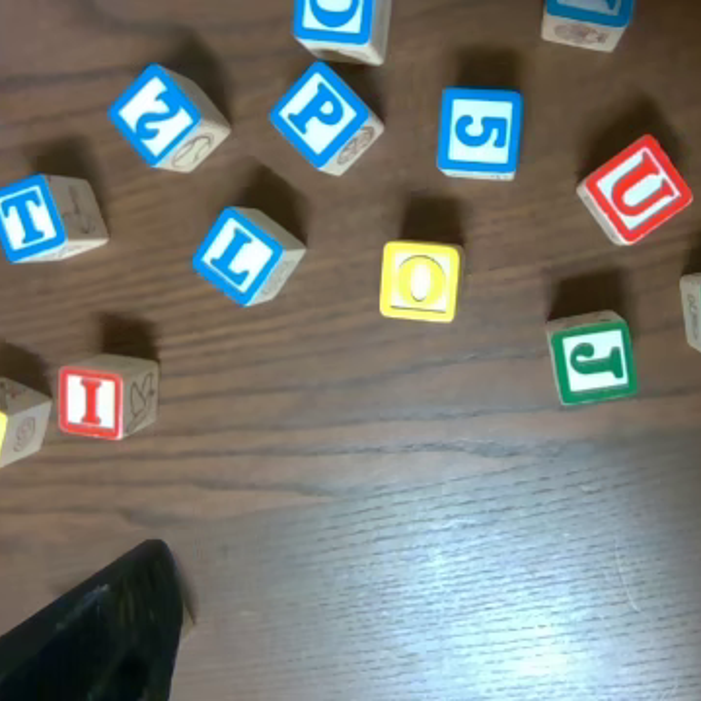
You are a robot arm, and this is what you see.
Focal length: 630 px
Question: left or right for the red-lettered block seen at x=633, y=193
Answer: The red-lettered block seen at x=633, y=193? right.

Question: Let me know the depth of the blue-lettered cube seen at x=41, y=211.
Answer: Looks like 26.3 centimeters.

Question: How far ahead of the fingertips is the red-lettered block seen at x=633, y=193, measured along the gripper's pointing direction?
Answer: 16.7 centimeters.

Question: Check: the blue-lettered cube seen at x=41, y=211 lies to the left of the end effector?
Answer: yes

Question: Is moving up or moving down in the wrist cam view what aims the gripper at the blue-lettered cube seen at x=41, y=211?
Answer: Up, as the camera sees it.

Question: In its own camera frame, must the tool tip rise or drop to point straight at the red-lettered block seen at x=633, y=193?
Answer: Camera frame says up.

